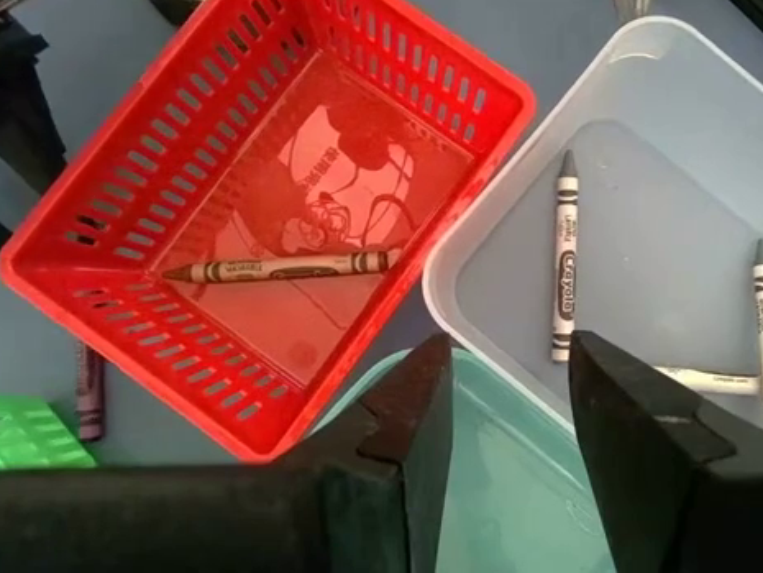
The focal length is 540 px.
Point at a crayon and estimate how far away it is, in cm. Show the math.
Location: (565, 258)
Endpoints: (562, 362), (569, 150)
Size in the image = sqrt((569 - 562)^2 + (362 - 150)^2) = 212 px
Real size ≈ 8.9 cm
Distance = focal length * real size / size in the image = 540 * 8.9 / 212 = 22.7 cm
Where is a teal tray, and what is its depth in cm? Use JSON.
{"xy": [520, 517], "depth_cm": 21.7}
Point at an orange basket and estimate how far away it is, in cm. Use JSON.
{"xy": [309, 135], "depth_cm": 22.9}
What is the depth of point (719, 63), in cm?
17.3
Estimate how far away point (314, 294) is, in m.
0.223
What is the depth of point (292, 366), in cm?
22.0
